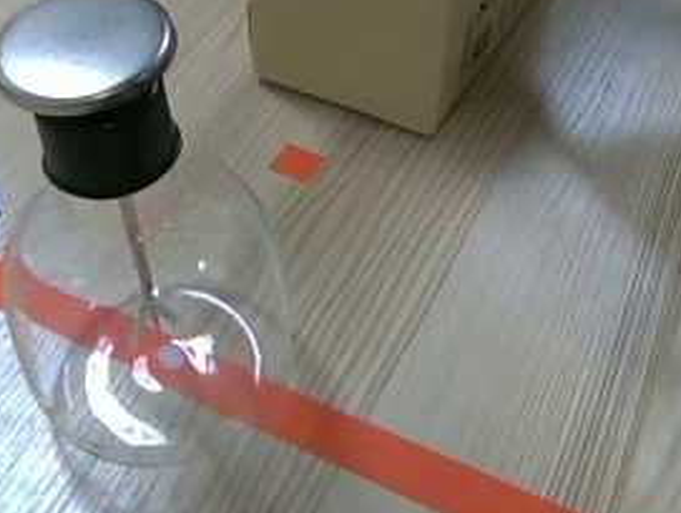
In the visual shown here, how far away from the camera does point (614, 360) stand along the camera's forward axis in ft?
1.229

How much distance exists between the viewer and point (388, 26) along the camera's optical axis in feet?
1.364

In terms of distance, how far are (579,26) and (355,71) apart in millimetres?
137

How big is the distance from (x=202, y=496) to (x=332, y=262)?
0.111 meters

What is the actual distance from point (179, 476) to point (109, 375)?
0.179ft

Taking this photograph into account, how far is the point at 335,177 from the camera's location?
437mm

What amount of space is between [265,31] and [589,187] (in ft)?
0.534

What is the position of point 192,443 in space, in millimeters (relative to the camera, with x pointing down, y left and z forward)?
(62, 50, 337)

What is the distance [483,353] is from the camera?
1.238 ft

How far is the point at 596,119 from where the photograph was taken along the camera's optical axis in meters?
0.460

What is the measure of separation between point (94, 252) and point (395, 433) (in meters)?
0.130

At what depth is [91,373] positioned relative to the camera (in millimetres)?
307

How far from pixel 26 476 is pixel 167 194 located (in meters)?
0.125

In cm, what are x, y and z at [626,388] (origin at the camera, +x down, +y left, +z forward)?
(4.7, -10.3, 36.7)

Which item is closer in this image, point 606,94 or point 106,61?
point 106,61

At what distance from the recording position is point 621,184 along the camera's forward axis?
0.432m

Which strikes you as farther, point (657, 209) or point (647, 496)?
point (657, 209)

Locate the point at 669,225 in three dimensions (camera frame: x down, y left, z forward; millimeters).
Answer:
(-14, -137, 417)

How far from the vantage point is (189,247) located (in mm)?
295

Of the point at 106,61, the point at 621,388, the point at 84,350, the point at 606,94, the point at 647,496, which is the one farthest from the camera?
the point at 606,94

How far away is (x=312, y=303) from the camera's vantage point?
0.392 meters

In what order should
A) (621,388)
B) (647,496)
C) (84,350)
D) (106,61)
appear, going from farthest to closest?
(621,388) > (647,496) > (84,350) > (106,61)
